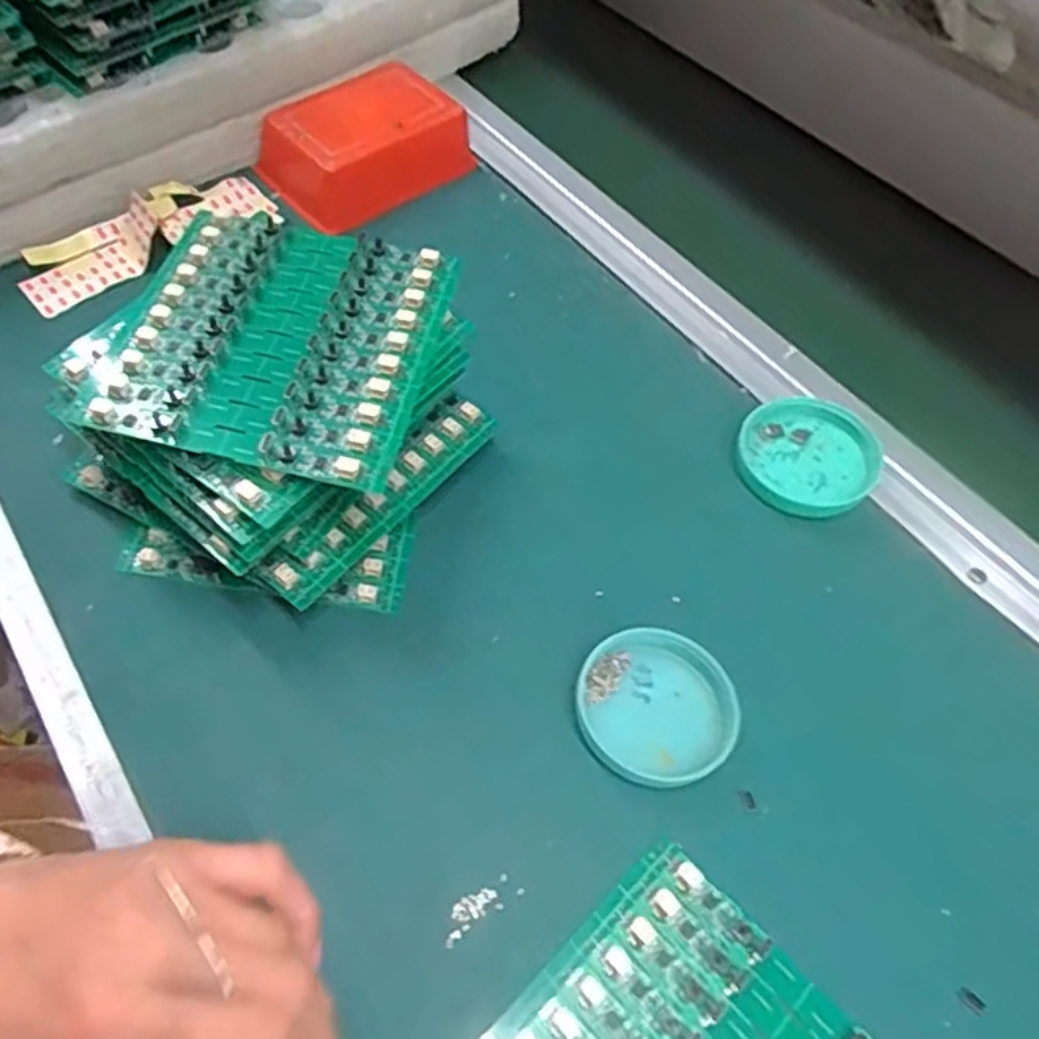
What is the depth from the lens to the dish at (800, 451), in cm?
41.7
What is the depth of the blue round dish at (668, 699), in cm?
35.0
